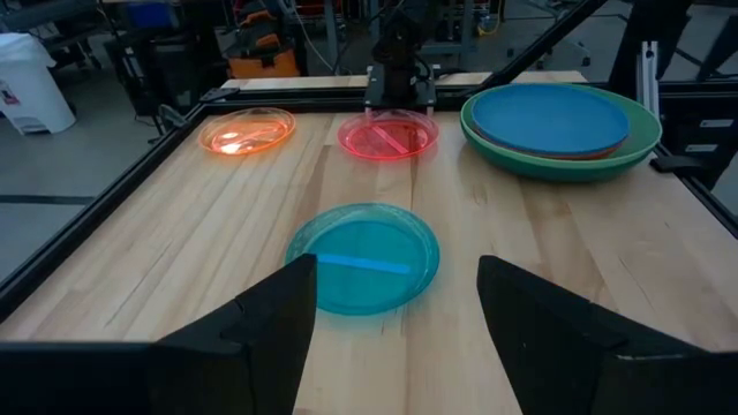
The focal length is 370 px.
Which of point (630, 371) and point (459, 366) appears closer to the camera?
point (630, 371)

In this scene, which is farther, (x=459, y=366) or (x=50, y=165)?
(x=50, y=165)

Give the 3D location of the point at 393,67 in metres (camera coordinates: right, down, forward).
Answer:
(0.037, -0.239, 0.619)

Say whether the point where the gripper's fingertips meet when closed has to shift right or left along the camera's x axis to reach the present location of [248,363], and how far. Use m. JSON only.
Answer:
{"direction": "left", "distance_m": 0.029}

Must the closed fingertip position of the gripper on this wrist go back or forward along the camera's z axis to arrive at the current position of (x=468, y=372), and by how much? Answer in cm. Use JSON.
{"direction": "forward", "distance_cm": 18.8}

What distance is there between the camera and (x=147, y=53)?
2550 millimetres

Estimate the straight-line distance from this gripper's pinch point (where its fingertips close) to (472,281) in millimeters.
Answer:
277

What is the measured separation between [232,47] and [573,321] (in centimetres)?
301.1

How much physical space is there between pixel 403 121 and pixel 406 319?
1.281ft

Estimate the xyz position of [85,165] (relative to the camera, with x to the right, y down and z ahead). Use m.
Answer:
(-1.759, -0.280, 2.274)

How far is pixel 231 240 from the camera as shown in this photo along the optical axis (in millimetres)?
434

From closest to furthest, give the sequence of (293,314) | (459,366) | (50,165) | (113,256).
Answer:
(293,314) → (459,366) → (113,256) → (50,165)

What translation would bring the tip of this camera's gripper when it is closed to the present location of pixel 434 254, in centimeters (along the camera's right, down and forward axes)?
(5.4, 2.5, 27.5)

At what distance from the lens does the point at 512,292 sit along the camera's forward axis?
87 millimetres

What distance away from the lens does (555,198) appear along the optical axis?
1.512 ft

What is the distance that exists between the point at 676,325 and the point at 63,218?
7.863ft

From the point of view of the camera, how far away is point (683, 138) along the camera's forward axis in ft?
2.040

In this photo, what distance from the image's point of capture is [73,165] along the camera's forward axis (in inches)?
89.83

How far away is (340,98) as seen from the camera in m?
0.705

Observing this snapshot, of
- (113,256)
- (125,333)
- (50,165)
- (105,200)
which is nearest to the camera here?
(125,333)

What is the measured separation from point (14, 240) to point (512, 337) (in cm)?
241.3

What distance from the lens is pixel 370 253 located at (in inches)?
15.86

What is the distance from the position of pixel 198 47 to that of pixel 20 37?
1.001 metres

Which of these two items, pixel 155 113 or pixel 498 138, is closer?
pixel 498 138

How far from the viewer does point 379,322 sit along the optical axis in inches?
13.30

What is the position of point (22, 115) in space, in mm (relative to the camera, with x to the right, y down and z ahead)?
(-2347, -639, 2484)

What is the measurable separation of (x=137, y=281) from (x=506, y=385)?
1.217 ft
